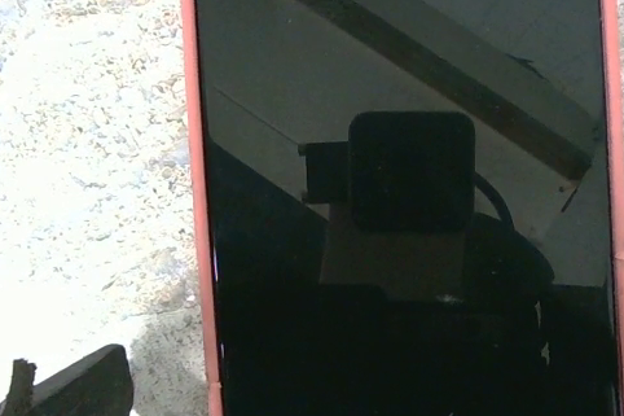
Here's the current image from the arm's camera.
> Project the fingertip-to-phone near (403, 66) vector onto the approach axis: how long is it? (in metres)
Along the tool axis, the phone sits beyond the tool tip by 0.016 m.
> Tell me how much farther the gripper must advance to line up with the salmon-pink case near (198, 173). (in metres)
The axial distance from the jaws to the salmon-pink case is 0.009 m.
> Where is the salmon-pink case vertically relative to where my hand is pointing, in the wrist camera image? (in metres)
For the arm to point straight at the salmon-pink case, its up/down shift in the gripper's own frame is 0.037 m up.
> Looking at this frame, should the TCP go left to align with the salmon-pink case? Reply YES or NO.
YES
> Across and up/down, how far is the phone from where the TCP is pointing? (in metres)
For the TCP to aim directly at the phone, the required in-plane correction is 0.004 m to the right and 0.053 m up.
